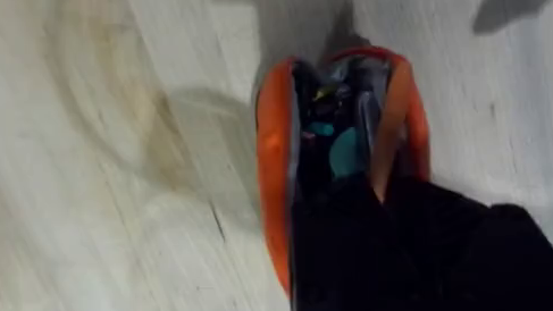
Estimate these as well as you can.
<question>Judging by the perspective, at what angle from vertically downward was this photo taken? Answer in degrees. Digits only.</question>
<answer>16</answer>
